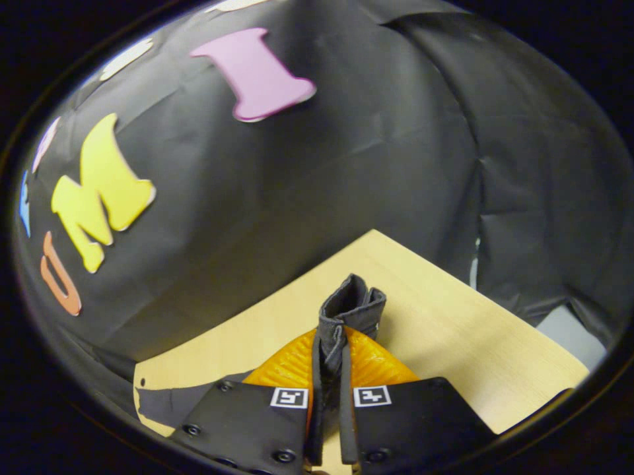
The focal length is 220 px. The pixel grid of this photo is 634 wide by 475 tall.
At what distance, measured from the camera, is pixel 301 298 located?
422 mm

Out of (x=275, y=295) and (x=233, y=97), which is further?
(x=275, y=295)

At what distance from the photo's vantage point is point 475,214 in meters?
0.537

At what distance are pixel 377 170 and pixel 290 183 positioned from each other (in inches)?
7.61

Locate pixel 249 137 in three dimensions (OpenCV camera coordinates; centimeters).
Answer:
(-12.1, -20.0, 32.3)

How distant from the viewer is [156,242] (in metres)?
0.337

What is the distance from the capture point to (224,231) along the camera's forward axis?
0.383 m

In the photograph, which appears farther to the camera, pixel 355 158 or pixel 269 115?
pixel 355 158

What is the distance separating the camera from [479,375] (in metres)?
0.128

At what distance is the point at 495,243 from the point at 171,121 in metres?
0.974

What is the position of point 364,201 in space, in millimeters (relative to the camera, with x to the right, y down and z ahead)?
(105, -92, 459)

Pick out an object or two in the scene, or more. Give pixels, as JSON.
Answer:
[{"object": "waist", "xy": [349, 307]}]

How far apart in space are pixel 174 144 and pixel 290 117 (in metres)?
0.220

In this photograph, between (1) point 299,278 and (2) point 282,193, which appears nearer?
(2) point 282,193

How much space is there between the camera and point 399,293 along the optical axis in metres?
0.306

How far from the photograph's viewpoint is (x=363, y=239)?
0.490 meters

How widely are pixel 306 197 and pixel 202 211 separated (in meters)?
0.204

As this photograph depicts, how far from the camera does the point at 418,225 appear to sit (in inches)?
19.36
